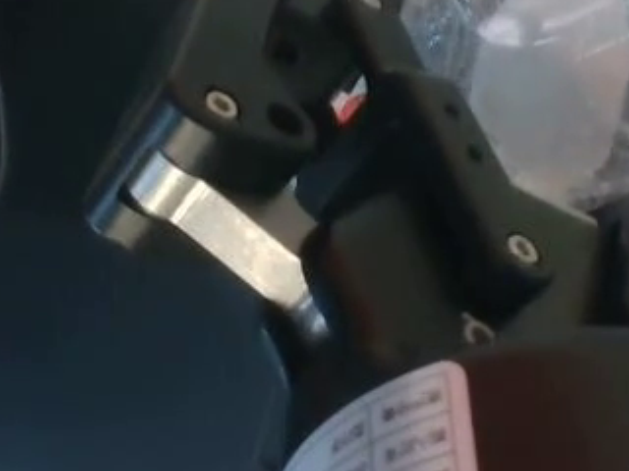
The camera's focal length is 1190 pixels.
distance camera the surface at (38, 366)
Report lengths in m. It's 1.65 metres away.
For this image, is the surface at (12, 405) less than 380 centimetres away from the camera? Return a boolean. True
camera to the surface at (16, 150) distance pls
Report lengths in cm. Around 166 centimetres.
